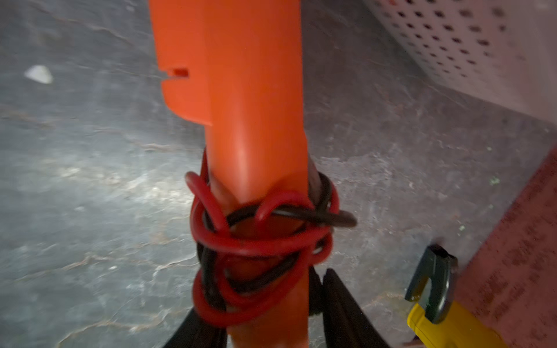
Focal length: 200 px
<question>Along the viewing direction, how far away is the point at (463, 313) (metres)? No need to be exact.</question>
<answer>Close to 0.32 m.</answer>
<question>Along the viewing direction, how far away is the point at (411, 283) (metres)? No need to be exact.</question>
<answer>Close to 0.32 m.</answer>
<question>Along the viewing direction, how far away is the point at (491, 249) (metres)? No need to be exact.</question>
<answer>Close to 0.39 m.</answer>
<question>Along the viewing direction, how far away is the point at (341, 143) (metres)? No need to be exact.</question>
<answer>Close to 0.18 m.</answer>
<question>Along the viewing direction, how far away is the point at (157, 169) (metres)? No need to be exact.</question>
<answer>Close to 0.14 m.</answer>
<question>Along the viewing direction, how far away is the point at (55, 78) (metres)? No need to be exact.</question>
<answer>Close to 0.11 m.</answer>
